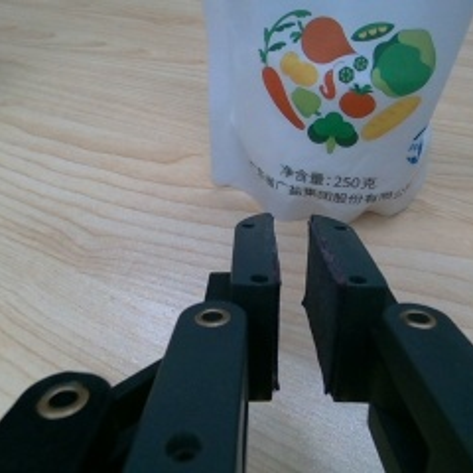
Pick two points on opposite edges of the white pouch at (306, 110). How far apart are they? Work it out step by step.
True size: about 8.3 cm
Edges: (211, 110), (432, 110)
Size in the image = 432 - 211 = 221 px
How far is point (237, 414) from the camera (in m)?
0.052
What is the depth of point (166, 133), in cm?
23.2
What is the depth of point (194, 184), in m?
0.202
